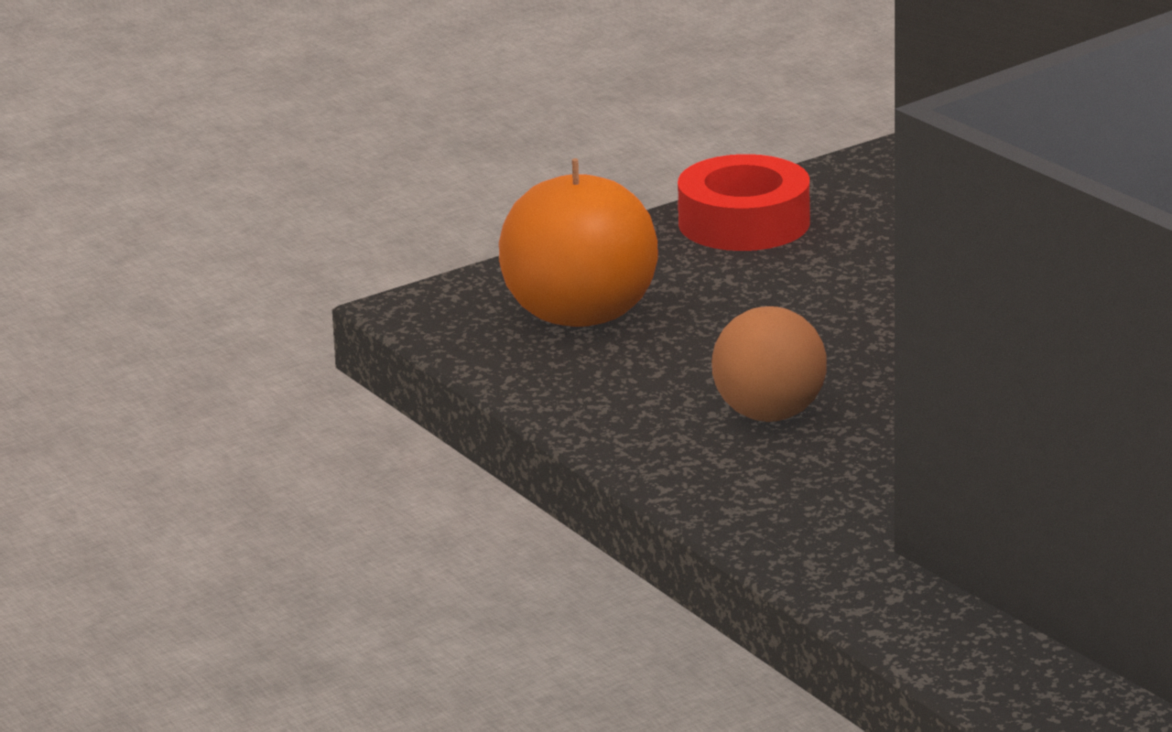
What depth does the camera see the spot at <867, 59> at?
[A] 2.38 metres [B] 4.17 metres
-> [B]
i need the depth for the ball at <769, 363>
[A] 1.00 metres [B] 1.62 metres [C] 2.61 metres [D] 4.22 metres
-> [B]
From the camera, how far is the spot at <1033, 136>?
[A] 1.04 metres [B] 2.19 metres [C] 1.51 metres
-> [C]
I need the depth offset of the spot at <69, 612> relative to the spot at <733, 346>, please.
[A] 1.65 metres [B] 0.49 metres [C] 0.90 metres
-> [A]
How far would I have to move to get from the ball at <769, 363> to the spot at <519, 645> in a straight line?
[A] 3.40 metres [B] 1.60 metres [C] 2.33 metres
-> [B]
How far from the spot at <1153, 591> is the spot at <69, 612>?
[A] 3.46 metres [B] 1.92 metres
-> [B]
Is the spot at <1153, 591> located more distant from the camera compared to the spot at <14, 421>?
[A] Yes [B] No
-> [B]
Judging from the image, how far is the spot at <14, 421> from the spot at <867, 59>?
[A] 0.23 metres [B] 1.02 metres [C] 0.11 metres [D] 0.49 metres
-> [B]
